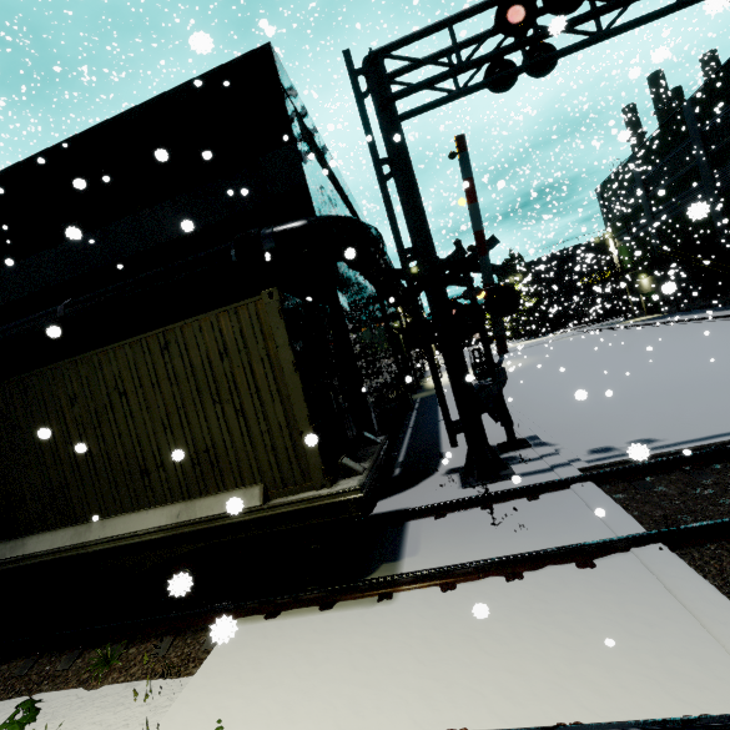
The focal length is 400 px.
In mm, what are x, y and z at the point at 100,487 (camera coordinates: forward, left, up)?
(5705, 3900, -1803)

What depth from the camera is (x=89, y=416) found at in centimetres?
571

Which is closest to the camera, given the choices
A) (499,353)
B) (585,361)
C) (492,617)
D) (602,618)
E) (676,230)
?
(602,618)

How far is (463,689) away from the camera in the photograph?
3.35m

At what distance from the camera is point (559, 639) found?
3.63 m

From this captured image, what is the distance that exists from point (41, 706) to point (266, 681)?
3186mm

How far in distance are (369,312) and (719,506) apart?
12412mm

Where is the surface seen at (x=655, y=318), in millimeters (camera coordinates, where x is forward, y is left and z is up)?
(36373, -25627, 4037)

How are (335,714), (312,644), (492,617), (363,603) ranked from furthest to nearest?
(363,603) > (312,644) > (492,617) > (335,714)

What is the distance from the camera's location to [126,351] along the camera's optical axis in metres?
5.52

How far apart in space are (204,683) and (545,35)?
11.0 meters

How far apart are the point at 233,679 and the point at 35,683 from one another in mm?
3410

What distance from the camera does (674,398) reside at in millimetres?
11238

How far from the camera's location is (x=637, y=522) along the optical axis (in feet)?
17.0

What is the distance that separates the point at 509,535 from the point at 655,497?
86.9 inches

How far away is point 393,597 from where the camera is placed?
4899mm

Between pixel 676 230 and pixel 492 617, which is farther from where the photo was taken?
pixel 676 230

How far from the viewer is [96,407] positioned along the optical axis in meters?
5.67

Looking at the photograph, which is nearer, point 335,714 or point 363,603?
point 335,714

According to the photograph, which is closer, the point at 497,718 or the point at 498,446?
the point at 497,718

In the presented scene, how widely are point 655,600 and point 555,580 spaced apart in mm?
904

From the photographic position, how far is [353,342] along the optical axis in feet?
32.6

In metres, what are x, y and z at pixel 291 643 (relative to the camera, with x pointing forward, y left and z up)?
(4.50, 0.86, -3.19)
